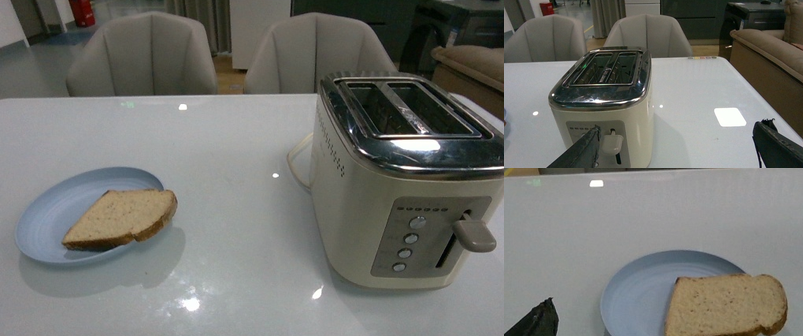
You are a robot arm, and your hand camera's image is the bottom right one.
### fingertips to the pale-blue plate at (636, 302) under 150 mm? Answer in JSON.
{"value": false}

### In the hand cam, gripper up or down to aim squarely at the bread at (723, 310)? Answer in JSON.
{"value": "down"}

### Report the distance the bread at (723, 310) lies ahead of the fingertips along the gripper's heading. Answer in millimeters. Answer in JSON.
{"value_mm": 220}

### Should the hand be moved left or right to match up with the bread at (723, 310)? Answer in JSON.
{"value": "right"}

